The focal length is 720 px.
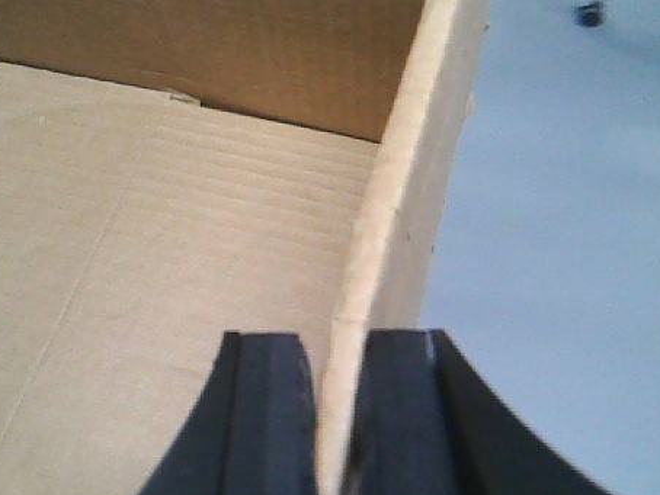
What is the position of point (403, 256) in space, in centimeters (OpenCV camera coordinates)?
(1.4, 0.2, 14.1)

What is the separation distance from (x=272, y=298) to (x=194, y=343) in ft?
0.126

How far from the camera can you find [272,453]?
8.8cm

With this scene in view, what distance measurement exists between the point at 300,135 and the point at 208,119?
0.046m

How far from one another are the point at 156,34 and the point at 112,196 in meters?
0.079

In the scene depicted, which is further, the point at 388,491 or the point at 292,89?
the point at 292,89

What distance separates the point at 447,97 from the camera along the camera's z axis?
154mm

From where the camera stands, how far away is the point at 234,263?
32.3cm

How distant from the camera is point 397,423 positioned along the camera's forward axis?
0.091 meters

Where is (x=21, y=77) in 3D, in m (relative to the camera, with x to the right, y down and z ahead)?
(-0.165, -0.091, 0.377)

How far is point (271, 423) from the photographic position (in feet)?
0.305

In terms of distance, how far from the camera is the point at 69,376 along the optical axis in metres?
0.298

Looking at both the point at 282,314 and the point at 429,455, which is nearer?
the point at 429,455

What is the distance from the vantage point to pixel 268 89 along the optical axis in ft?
1.073

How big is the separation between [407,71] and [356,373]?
0.189ft

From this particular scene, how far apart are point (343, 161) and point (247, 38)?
0.258ft

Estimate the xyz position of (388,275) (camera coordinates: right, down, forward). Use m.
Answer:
(0.010, 0.005, 0.123)

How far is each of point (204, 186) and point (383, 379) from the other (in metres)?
0.255

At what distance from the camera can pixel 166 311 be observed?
31.1cm

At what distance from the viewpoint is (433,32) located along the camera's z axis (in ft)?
0.424

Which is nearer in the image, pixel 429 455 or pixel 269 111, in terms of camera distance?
pixel 429 455
